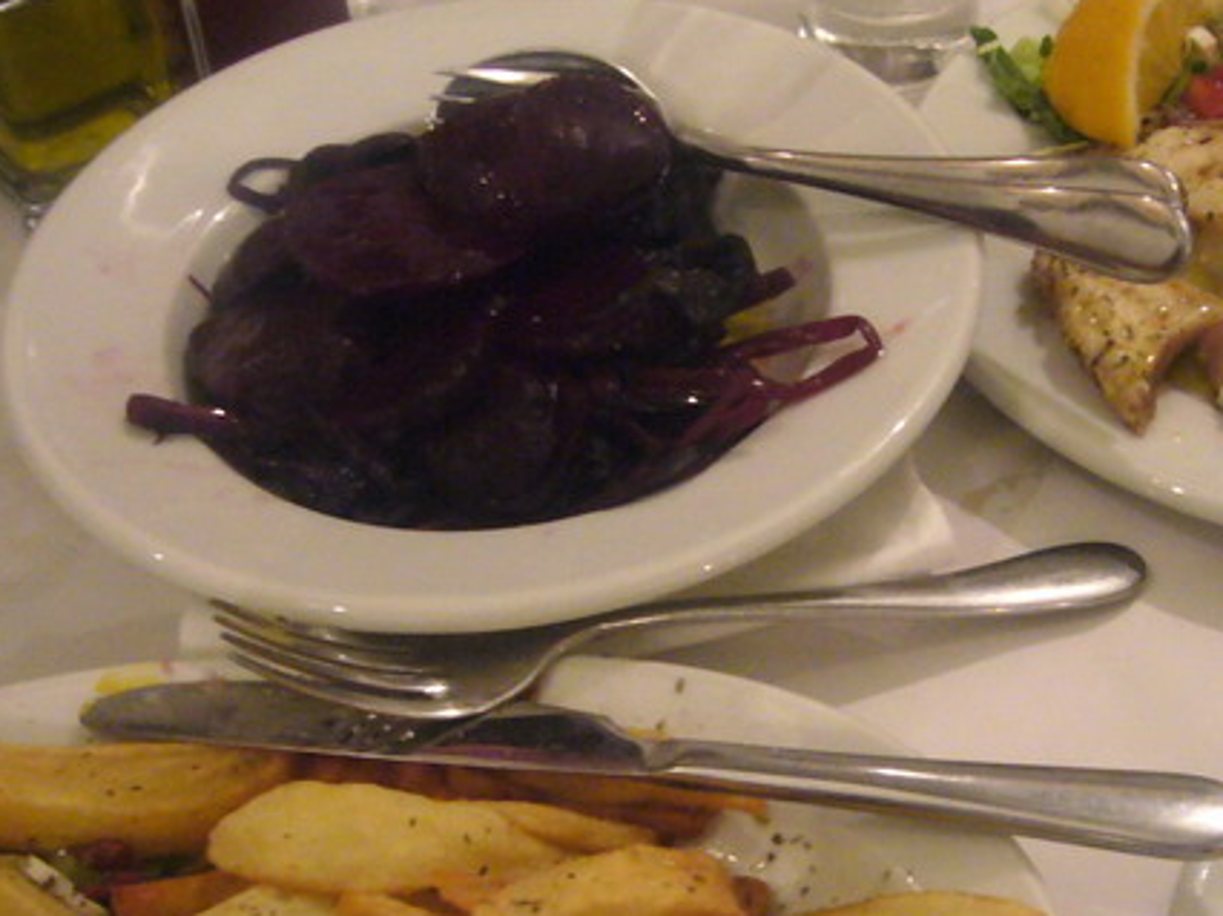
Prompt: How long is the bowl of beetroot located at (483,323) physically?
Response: 8.7 in or so.

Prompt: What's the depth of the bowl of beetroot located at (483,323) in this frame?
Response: It's roughly 23.6 in from the lens.

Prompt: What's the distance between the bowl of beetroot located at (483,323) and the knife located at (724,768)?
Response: 5.8 in

